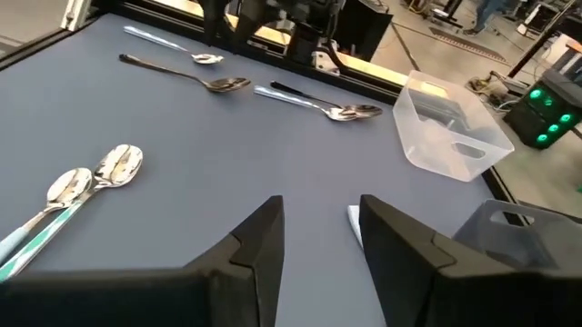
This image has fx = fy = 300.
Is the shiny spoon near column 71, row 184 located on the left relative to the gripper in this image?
yes
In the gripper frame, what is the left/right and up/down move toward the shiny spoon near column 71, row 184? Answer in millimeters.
left 215 millimeters, down 59 millimeters
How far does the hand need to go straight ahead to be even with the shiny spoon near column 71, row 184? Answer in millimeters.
155 millimeters
